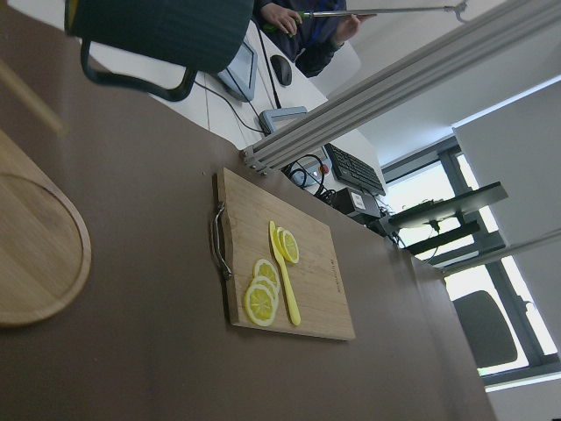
The surface at (122, 329) sits 16 in from the camera.
In this image, the depth of the surface at (304, 214) is roughly 31 in.
Looking through the camera, the surface at (148, 142) is about 21 in away.
From the lens, the surface at (8, 111) is about 15 in away.
